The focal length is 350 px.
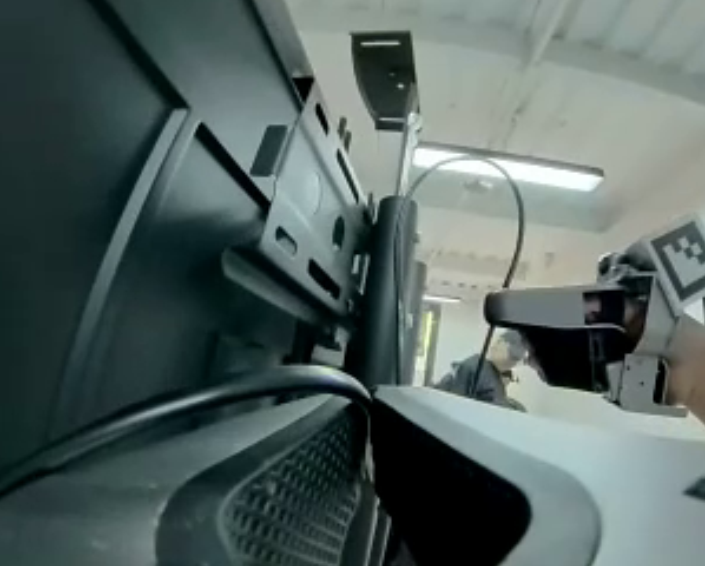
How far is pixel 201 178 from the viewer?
246 mm

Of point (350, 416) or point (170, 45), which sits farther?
point (170, 45)

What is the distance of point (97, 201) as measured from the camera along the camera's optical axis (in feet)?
0.55

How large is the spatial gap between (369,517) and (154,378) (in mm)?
233

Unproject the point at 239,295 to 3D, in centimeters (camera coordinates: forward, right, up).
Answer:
(30.3, -9.7, -1.3)

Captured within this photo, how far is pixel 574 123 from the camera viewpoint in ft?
6.49

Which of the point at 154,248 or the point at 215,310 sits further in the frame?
the point at 215,310

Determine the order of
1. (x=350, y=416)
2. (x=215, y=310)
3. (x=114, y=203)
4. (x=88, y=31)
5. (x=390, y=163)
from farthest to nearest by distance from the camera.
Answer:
(x=390, y=163), (x=215, y=310), (x=114, y=203), (x=88, y=31), (x=350, y=416)

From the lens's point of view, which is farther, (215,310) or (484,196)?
(484,196)

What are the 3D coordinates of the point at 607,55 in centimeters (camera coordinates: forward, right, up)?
(135.2, 135.3, 113.3)

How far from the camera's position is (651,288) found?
21.9 centimetres

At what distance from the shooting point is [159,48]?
17.7 centimetres

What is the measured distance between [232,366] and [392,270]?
0.18 metres

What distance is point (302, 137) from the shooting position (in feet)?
0.67

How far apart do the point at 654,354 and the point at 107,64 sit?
41.4 cm

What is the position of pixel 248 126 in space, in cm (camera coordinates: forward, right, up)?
(28.8, -9.4, 13.6)

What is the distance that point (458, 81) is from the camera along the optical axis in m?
1.87

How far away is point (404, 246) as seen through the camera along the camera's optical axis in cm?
37.9

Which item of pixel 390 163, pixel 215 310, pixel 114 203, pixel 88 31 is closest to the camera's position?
pixel 88 31

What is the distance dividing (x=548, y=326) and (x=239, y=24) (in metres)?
0.36

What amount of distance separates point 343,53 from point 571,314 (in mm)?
1851

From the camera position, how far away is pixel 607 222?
9.966 ft

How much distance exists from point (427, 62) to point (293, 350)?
2.01 m
